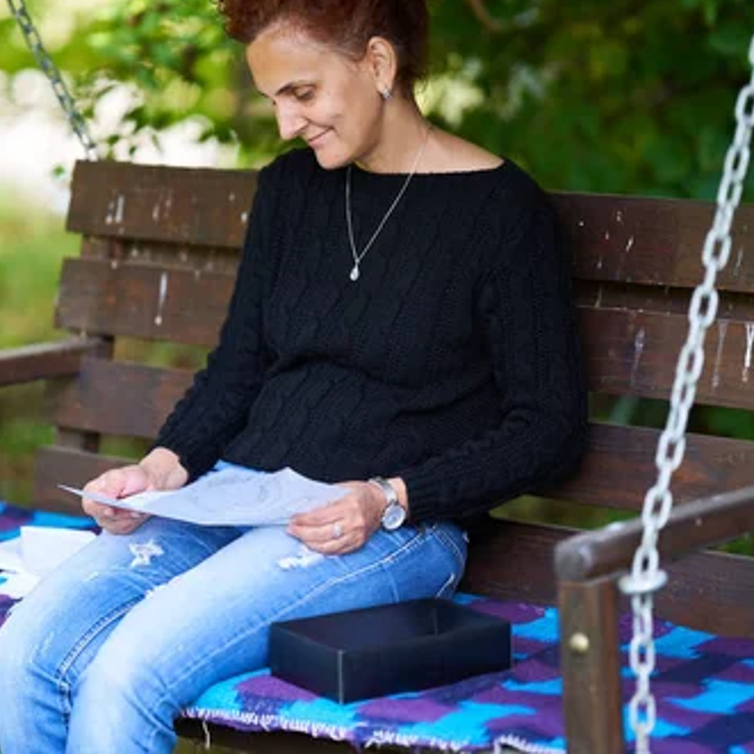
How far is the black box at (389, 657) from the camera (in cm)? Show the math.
Endpoints: (269, 669), (512, 629)
Real size ~ 39.7 cm
Size in pixels = sqrt((512 - 269)**2 + (669 - 629)**2) = 246 px
Focal length ~ 1790 px
Distance = focal length * real size / size in pixels = 1790 * 39.7 / 246 = 288.9 cm
